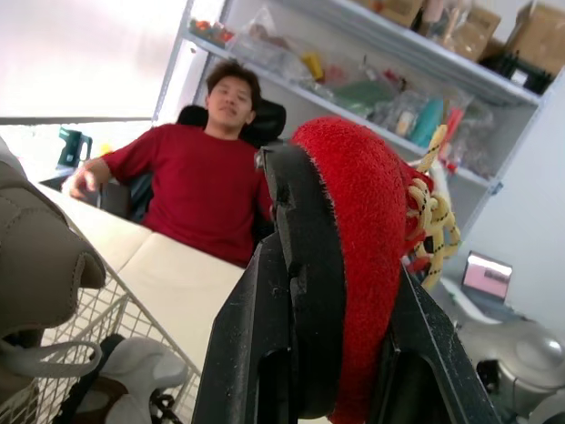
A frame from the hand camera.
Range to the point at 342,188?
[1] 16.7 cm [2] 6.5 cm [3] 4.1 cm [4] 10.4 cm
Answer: 2
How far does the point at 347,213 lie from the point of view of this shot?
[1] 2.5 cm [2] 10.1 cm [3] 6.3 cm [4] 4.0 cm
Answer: 3
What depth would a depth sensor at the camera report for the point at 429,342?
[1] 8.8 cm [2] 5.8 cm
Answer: 2
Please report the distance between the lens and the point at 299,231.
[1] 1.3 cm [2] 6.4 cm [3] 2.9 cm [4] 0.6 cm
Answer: 2
